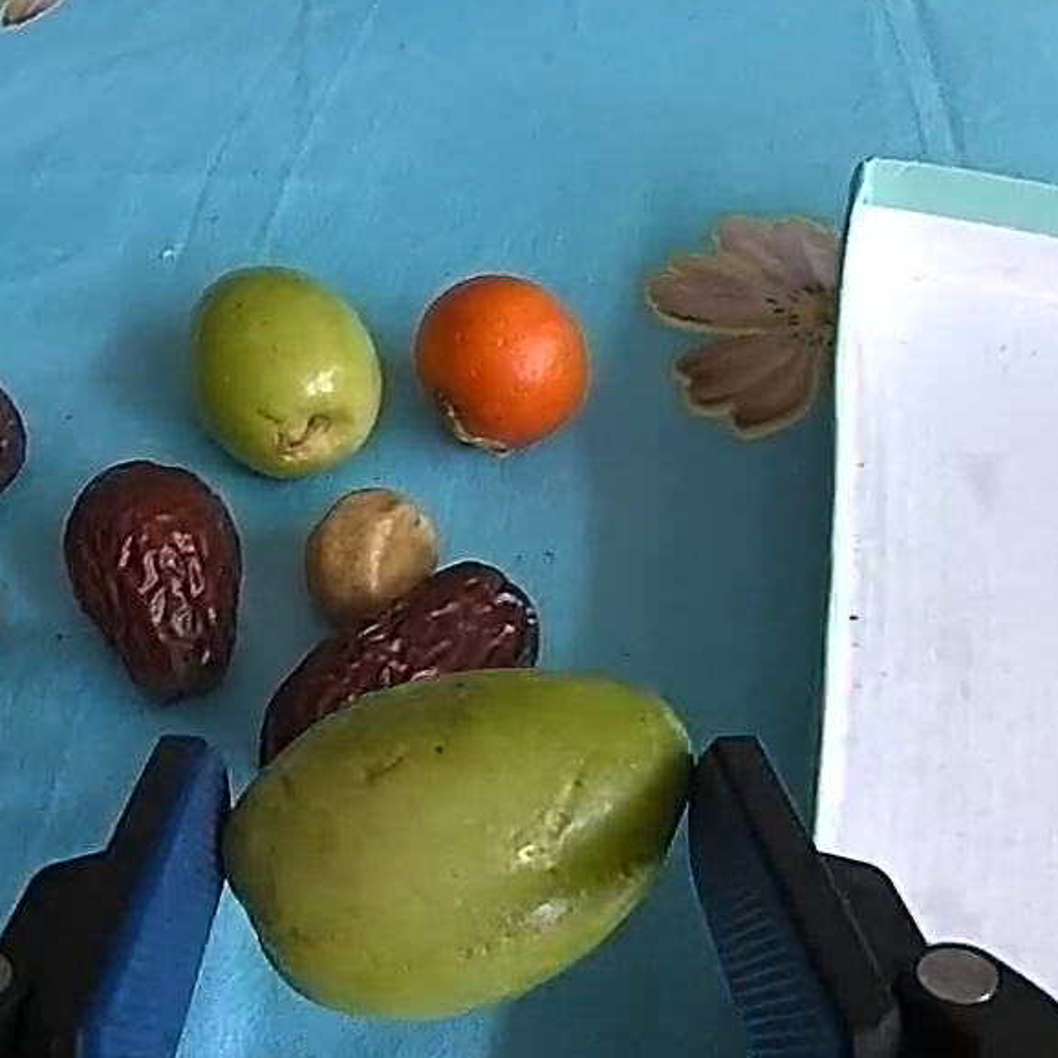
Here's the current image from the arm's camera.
What width must the gripper clear to close on the green fruit located at (438, 848)? Reply in plain English.
Answer:
I'd put it at 5.0 centimetres.
Depth reading at the green fruit located at (438, 848)? Reply in plain English.
Answer:
About 10.9 centimetres.
